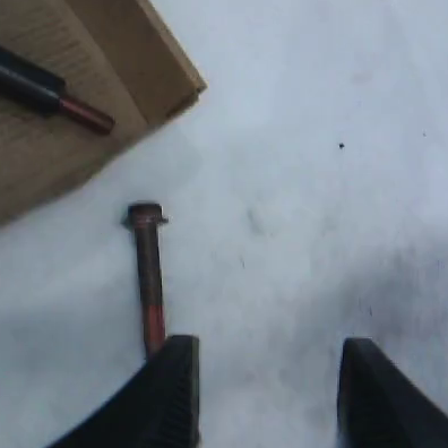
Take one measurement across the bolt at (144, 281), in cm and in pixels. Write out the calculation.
Actual span ~ 6.1 cm
Opposite edges: (144, 344), (146, 203)
Apparent span = sqrt((146 - 144)**2 + (344 - 203)**2) = 141 px
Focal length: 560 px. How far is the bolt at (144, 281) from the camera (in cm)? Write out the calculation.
Depth = focal length * actual span / apparent span = 560 * 6.1 / 141 = 24.2 cm
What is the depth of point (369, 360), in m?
0.103
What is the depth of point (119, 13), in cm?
24.2
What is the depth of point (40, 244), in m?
0.228
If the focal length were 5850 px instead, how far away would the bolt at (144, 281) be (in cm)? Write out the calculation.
Depth = focal length * actual span / apparent span = 5850 * 6.1 / 141 = 253.1 cm
